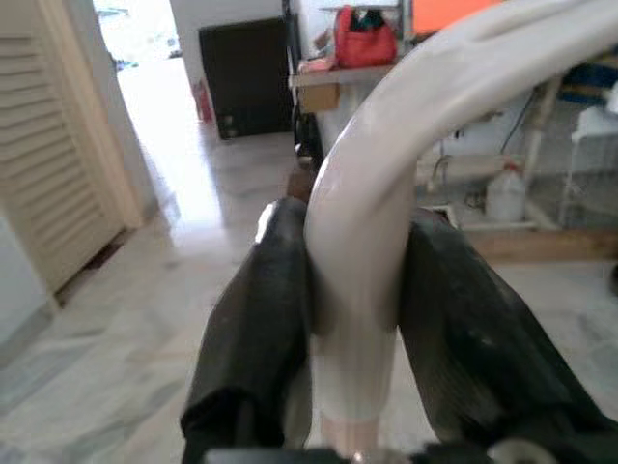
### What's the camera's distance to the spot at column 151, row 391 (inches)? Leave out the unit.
41.1

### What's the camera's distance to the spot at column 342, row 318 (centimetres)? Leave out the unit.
7.9

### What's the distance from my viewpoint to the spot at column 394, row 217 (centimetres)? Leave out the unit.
6.8

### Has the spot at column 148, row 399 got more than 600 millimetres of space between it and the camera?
yes

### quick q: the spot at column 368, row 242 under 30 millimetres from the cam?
no

